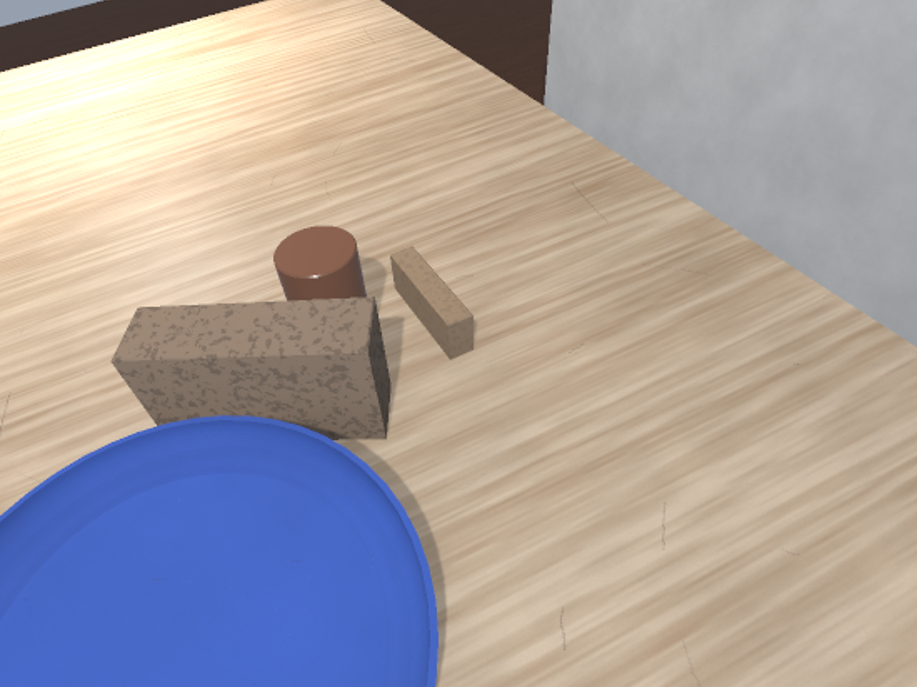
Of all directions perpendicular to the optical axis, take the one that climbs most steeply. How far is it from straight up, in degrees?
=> roughly 46°
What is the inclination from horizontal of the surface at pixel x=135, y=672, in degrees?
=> roughly 0°
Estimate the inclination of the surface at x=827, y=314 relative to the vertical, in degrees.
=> roughly 90°
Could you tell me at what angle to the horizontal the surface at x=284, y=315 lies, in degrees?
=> roughly 0°
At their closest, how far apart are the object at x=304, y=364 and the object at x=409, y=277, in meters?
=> roughly 0.03 meters
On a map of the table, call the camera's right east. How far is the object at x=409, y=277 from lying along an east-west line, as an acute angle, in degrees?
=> roughly 60°
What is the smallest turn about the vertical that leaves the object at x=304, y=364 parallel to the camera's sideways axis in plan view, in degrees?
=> roughly 1°
